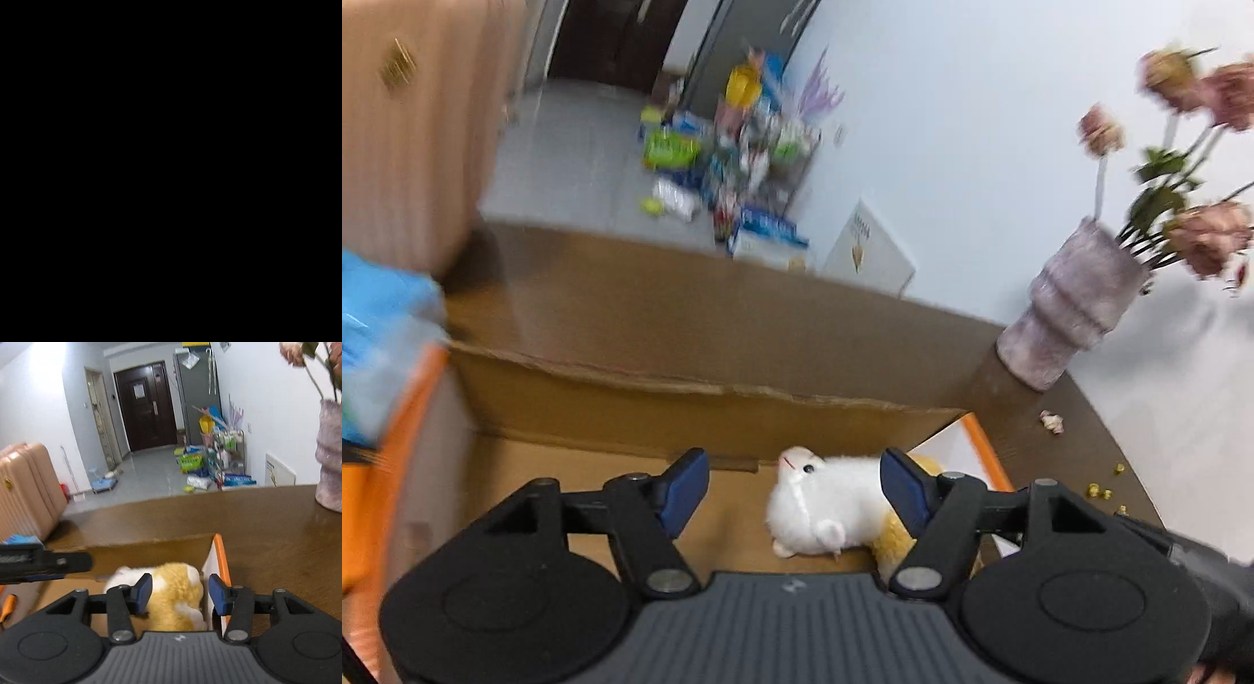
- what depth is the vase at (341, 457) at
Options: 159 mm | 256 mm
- 256 mm
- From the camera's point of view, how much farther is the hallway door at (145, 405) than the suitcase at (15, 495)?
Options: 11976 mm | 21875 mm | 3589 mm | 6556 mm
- 3589 mm
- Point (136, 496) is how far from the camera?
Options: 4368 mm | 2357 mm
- 2357 mm
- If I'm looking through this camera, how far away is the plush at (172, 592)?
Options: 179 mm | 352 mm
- 179 mm
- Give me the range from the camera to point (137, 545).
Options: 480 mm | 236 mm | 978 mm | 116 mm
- 236 mm
